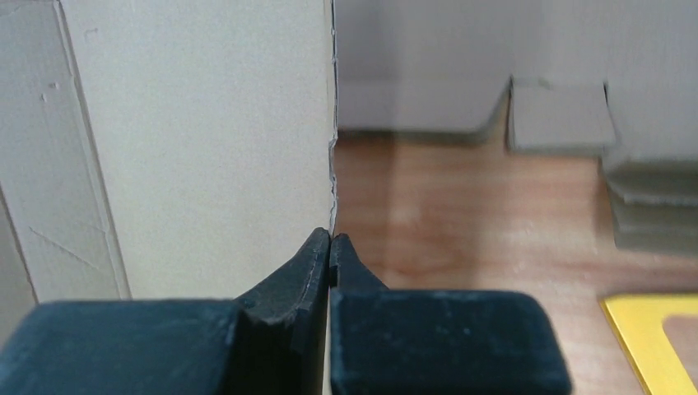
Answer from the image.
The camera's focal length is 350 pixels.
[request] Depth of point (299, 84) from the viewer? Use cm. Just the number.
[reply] 18.0
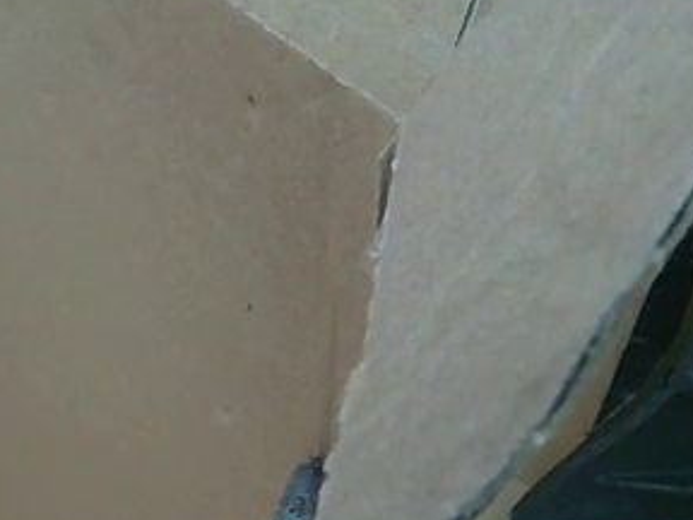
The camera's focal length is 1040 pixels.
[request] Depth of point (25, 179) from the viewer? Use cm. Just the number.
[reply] 21.0
